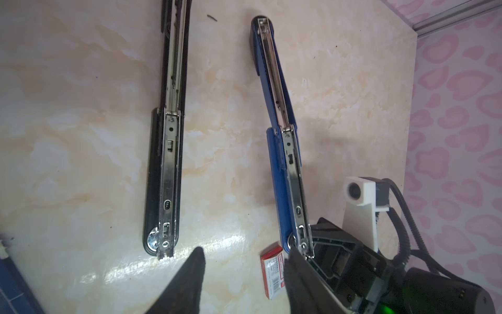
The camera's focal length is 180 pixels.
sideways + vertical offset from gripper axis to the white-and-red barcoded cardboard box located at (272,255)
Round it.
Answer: Move the gripper 5 centimeters to the right and 17 centimeters down.
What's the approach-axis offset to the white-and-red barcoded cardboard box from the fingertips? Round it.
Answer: The white-and-red barcoded cardboard box is 12 centimeters ahead.
